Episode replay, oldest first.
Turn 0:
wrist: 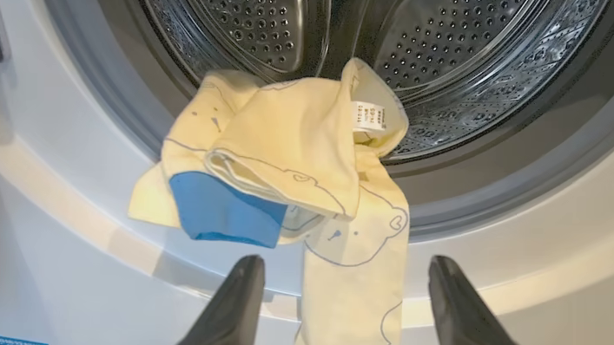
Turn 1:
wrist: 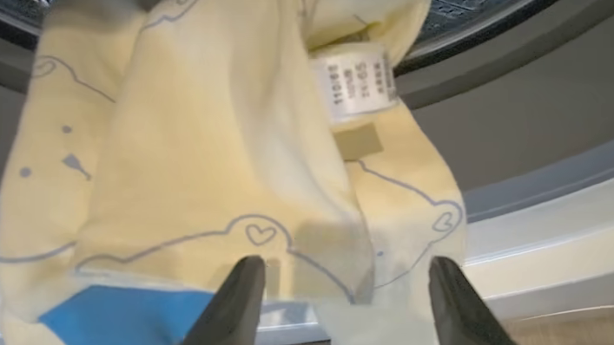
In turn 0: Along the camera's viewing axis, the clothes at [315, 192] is 24.0 cm out.
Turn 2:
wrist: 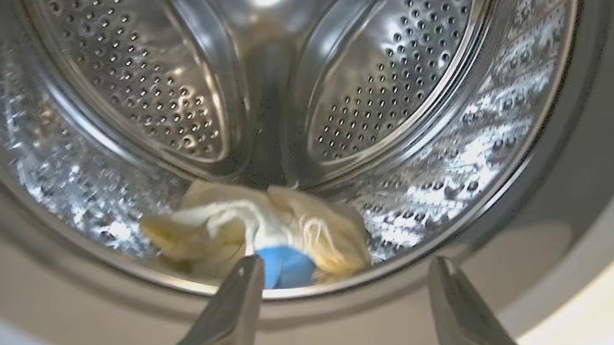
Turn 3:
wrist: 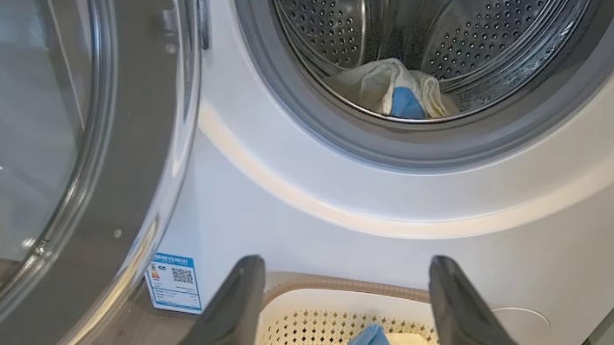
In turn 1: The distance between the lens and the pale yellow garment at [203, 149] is 13.3 cm.
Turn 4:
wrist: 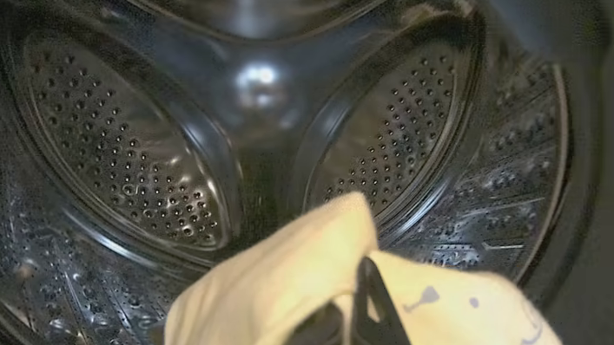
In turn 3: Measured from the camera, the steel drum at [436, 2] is 63.0 cm away.
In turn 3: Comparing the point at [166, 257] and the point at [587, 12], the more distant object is the point at [166, 257].
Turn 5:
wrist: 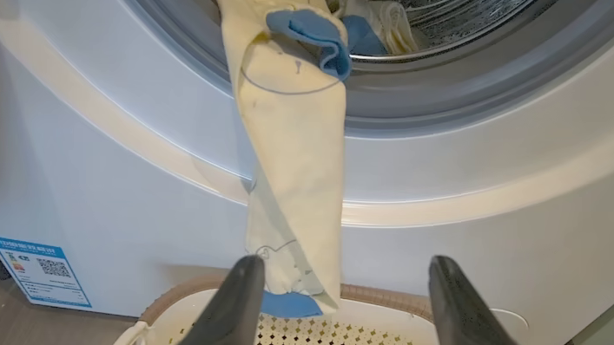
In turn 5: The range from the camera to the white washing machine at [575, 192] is 28.4 cm.
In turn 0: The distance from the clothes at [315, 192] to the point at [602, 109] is 16.6 cm.
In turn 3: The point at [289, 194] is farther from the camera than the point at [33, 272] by 19.4 cm.
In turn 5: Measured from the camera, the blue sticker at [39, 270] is 43.7 cm away.
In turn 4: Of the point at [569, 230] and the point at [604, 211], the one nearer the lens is the point at [604, 211].
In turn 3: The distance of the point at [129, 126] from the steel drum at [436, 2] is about 52.2 cm.
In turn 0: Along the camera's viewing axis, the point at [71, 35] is 23.0 cm out.
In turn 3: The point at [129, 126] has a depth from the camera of 26.5 cm.
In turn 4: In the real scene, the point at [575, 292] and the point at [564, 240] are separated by 2.9 cm, point to point.
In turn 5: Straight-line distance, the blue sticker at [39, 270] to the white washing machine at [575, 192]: 49.1 cm.
